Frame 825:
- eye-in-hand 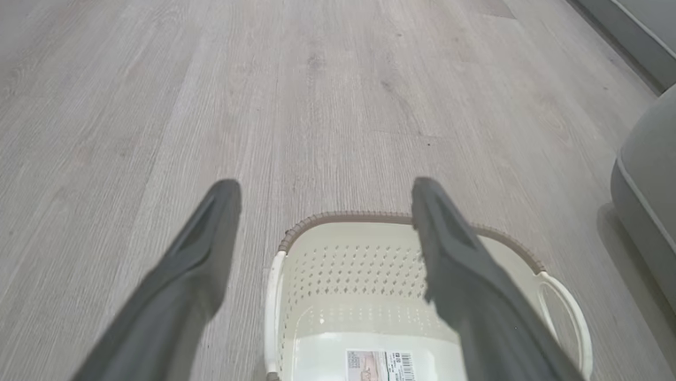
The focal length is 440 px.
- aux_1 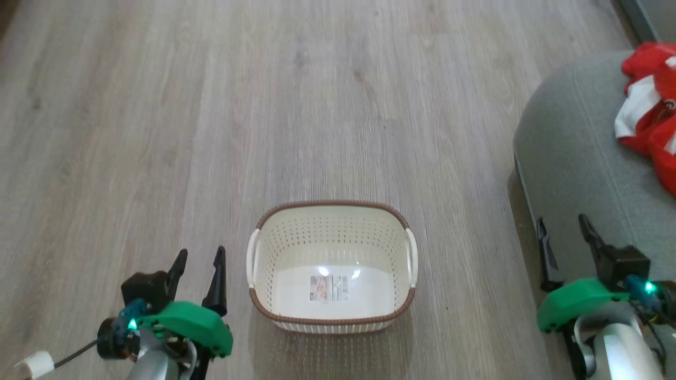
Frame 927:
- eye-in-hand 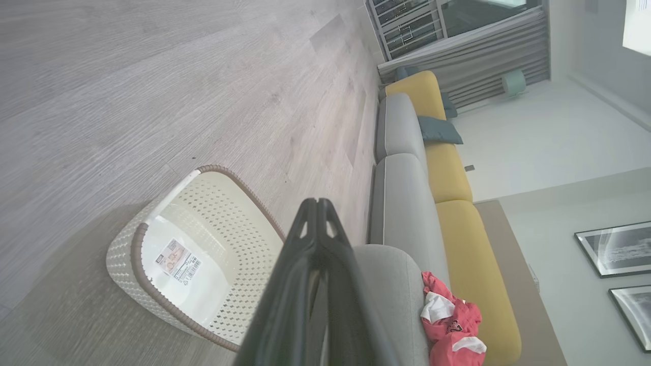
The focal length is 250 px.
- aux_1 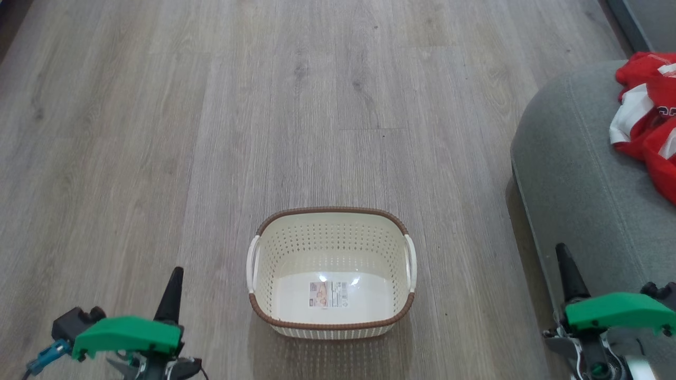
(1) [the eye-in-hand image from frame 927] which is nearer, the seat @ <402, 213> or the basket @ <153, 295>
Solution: Of the seat @ <402, 213> and the basket @ <153, 295>, the lower depth value goes to the basket.
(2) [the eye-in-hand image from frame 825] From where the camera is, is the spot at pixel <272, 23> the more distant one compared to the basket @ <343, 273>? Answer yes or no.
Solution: yes
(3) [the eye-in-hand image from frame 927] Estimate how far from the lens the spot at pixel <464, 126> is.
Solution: Looking through the camera, the spot at pixel <464, 126> is about 138.6 inches away.
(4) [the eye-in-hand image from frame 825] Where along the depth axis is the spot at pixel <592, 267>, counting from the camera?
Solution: The camera's distance to the spot at pixel <592, 267> comes out to 28.0 inches.
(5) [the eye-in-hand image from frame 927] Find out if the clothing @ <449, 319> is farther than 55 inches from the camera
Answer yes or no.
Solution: no
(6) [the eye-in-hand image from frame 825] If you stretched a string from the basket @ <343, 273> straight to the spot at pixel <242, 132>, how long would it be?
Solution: A straight line from the basket @ <343, 273> to the spot at pixel <242, 132> would be 14.0 inches long.
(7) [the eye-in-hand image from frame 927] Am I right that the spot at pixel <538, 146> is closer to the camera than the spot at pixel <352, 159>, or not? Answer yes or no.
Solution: no
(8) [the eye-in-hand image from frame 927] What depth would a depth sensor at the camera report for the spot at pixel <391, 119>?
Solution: The camera sees the spot at pixel <391, 119> at a depth of 96.0 inches.
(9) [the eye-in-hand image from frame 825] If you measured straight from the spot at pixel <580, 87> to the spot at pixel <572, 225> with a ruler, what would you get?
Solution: Measured point to point, the spot at pixel <580, 87> and the spot at pixel <572, 225> are 20.1 inches apart.
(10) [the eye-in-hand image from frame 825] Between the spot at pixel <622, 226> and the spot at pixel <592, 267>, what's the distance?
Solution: Taking depth into account, the spot at pixel <622, 226> and the spot at pixel <592, 267> are 5.2 inches apart.
